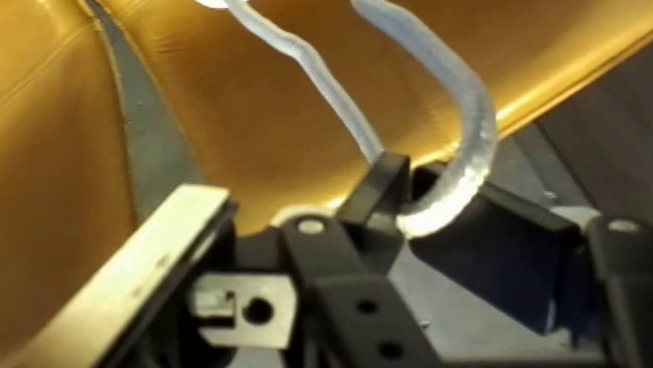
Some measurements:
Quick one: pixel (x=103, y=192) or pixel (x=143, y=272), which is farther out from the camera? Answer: pixel (x=103, y=192)
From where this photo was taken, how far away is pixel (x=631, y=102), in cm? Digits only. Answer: 120.4
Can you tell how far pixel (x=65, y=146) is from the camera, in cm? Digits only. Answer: 61.2
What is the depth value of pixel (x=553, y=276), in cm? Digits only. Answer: 13.8
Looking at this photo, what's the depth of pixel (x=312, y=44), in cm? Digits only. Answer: 56.8
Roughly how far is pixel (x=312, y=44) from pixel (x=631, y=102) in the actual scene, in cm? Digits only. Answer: 81.1
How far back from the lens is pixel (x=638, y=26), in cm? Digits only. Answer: 45.1
